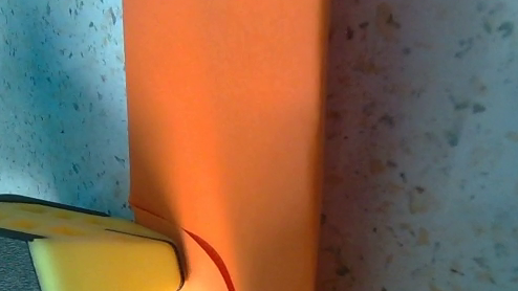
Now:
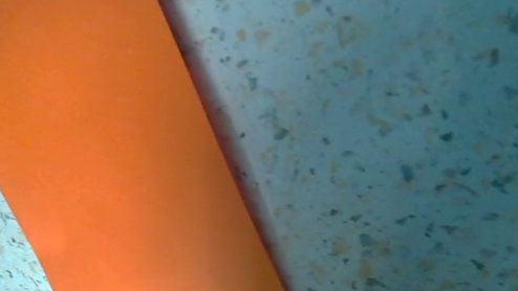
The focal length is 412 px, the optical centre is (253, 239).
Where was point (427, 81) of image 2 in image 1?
[495, 272]
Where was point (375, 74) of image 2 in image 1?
[442, 249]
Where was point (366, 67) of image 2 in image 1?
[433, 239]
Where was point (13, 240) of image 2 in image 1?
hidden
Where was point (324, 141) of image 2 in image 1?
out of view
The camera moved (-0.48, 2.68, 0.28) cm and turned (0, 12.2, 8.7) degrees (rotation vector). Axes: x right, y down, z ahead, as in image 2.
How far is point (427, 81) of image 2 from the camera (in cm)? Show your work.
Same point in image 1: (495, 272)
Lens distortion: small
Without the rotation = (495, 272) rotated by (0, -12.2, -8.7) degrees = (391, 242)
Parallax in y = 242 - 81 = 161 px
Pixels from centre = 242 - 239 = 3 px
Depth = (focal length · move down - pixels from centre · move ahead) / parallax = (412 · 2.68 - 3 · 0.28) / 161 = (1104.16 - 0.84) / 161 = 1103.32 / 161 = 6.9 cm
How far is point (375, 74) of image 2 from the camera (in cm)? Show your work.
Same point in image 1: (442, 249)
Lens distortion: small
Without the rotation = (442, 249) rotated by (0, -12.2, -8.7) degrees = (344, 228)
Parallax in y = 228 - 74 = 154 px
Pixels from centre = 228 - 239 = -11 px
Depth = (focal length · move down - pixels from centre · move ahead) / parallax = (412 · 2.68 - (-11) · 0.28) / 154 = (1104.16 - (-3.08)) / 154 = 1107.24 / 154 = 7.2 cm
